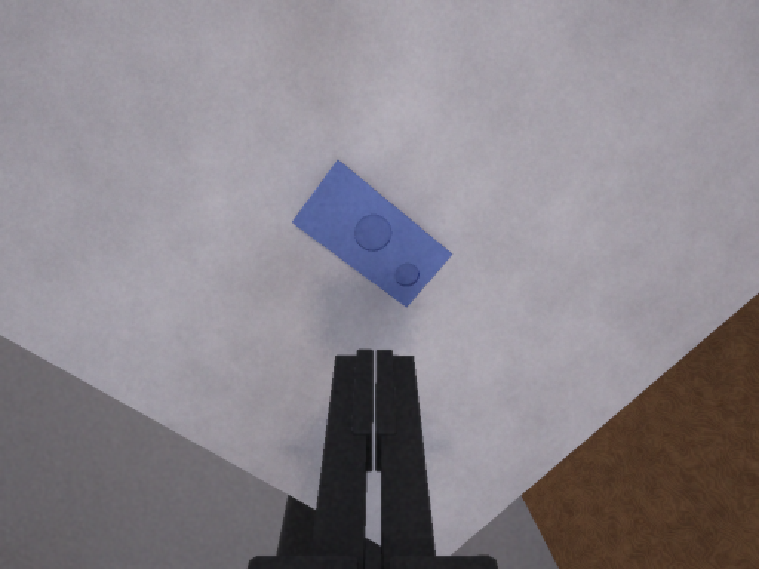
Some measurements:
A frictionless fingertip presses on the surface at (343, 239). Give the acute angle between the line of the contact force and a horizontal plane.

90 degrees

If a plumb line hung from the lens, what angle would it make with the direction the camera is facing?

19 degrees

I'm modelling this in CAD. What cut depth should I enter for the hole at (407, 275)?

0.4 cm

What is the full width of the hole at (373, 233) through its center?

2.0 cm

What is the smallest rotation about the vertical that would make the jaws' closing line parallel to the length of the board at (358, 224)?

38 degrees

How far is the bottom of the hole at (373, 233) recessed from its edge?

0.5 cm

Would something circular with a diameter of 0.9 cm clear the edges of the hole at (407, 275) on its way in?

yes

